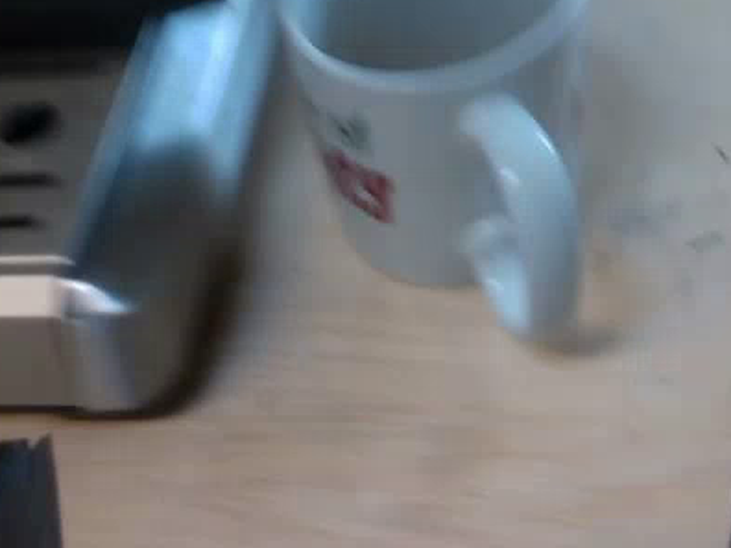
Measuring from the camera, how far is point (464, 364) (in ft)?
1.10

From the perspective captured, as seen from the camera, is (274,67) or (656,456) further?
(274,67)

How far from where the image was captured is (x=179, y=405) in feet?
1.12

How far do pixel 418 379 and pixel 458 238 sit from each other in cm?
4.3

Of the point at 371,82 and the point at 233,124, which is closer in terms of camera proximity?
the point at 371,82

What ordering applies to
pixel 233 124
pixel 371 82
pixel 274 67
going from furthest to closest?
pixel 274 67
pixel 233 124
pixel 371 82

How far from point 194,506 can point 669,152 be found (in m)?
0.19

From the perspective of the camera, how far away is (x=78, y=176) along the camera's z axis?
0.33 m

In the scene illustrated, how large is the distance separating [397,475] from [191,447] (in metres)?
0.06

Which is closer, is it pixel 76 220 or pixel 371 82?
pixel 371 82

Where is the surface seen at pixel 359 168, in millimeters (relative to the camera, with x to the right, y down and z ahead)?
(-2, -29, 312)

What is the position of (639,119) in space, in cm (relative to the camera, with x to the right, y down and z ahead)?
(9.4, -5.3, 38.6)

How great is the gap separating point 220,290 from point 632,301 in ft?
0.43

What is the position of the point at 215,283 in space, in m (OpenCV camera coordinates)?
(-0.049, 0.003, 0.370)

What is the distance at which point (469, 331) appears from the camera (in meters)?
0.34

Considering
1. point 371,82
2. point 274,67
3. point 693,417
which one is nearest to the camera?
point 371,82

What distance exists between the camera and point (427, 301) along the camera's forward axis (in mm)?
352

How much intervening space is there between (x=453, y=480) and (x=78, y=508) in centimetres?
10.7

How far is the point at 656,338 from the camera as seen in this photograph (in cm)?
33.2

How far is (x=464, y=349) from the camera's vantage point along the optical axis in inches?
13.37

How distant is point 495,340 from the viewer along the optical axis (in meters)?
0.34

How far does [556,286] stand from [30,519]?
0.655 feet

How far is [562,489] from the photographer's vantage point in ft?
1.01
